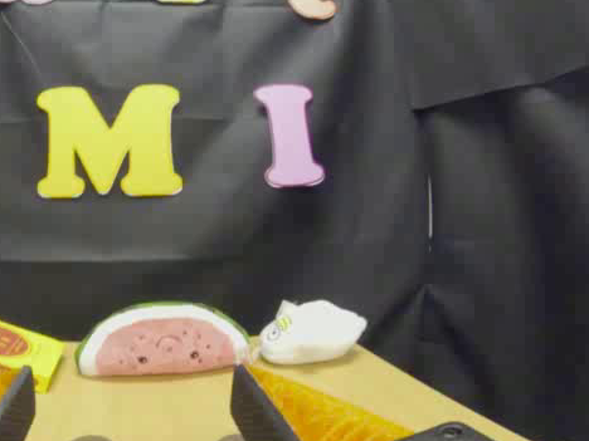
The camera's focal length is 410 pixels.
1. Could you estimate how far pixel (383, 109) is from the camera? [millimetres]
1140
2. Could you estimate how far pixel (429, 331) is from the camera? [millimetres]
1147
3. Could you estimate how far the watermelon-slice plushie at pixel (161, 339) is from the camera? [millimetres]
623
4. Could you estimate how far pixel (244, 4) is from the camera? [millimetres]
1030
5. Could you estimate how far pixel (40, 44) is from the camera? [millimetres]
804
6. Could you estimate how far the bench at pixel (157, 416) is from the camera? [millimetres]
503
